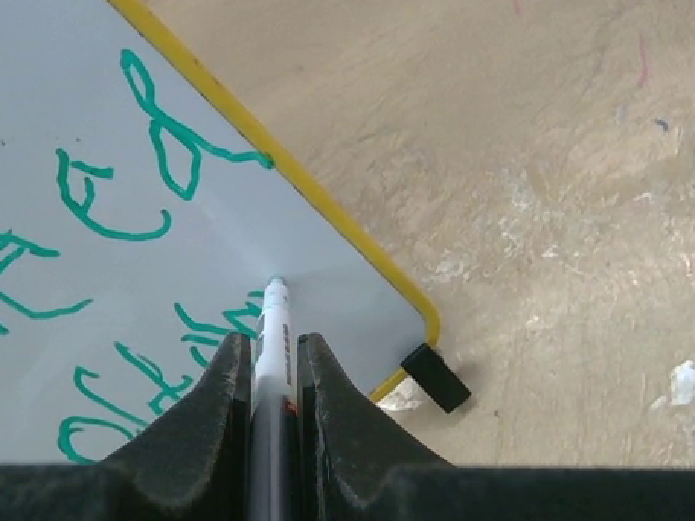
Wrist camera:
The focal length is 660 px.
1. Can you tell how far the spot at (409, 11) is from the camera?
Around 0.369 m
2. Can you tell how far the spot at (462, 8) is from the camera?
Around 0.354 m
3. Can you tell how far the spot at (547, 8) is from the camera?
Around 0.331 m
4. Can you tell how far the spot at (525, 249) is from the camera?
Around 0.286 m
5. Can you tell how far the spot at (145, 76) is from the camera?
Around 0.175 m
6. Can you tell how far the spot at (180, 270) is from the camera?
Around 0.207 m
